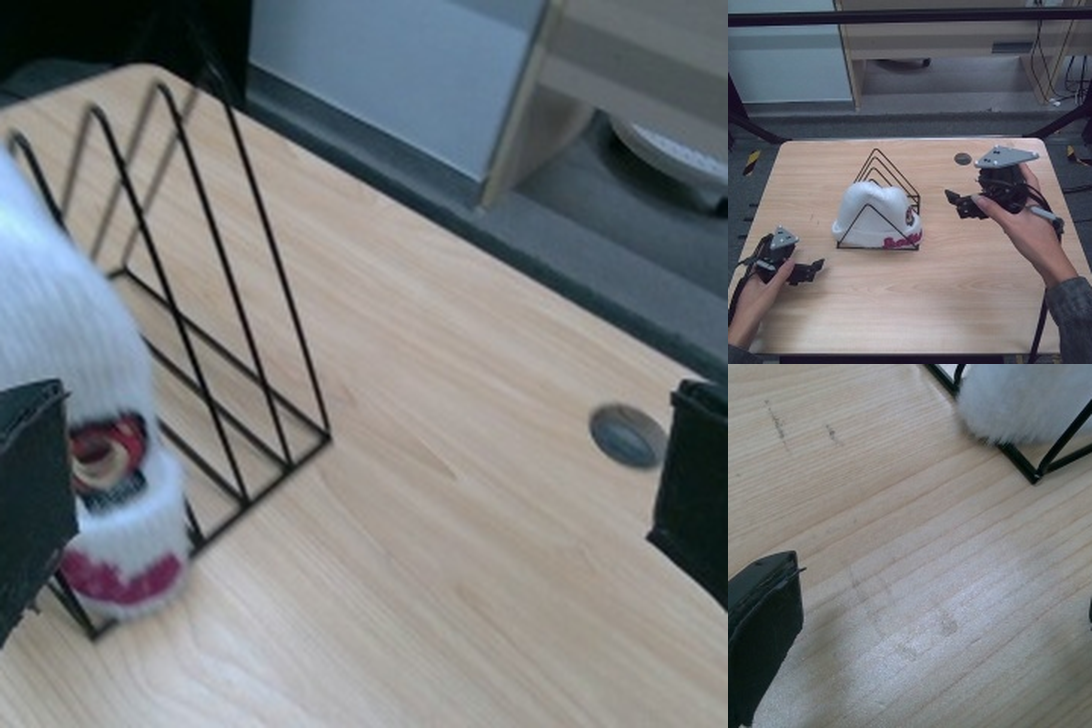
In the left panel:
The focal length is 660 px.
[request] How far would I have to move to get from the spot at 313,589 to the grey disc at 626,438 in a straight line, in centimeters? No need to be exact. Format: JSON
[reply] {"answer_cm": 22}
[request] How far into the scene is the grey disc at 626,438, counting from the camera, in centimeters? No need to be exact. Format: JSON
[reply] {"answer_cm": 41}
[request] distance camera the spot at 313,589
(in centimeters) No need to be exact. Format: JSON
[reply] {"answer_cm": 31}
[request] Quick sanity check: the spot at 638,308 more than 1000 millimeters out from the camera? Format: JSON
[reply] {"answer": true}
